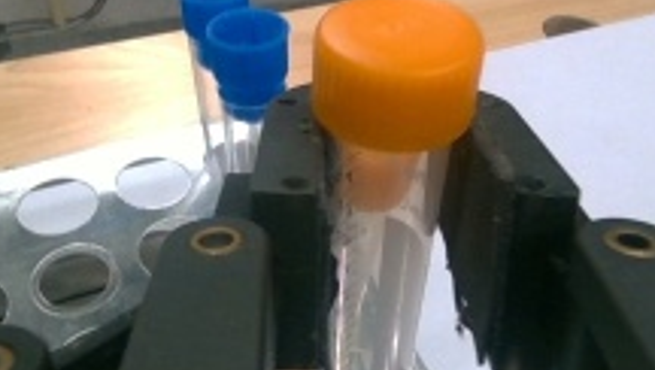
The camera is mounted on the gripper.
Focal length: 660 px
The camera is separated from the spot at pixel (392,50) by 8.4 cm.
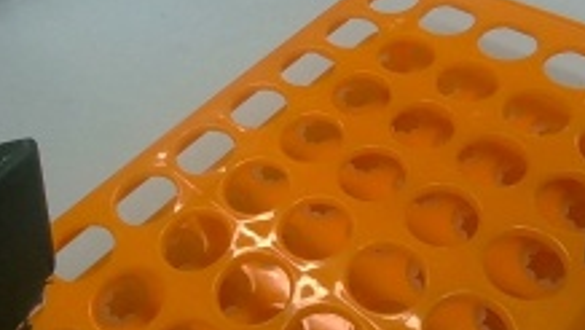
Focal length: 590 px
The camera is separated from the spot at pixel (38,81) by 28.9 cm.
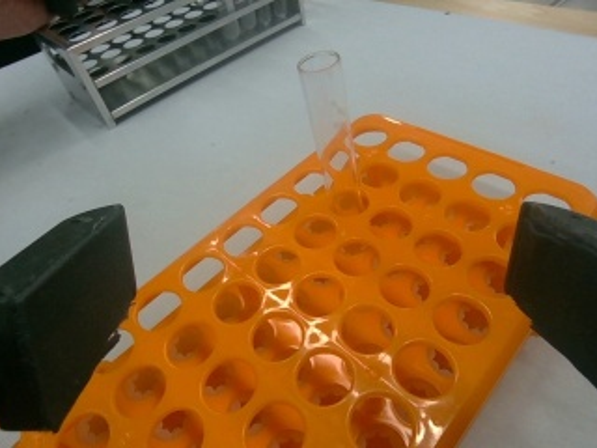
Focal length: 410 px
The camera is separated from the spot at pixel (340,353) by 13.7 cm.
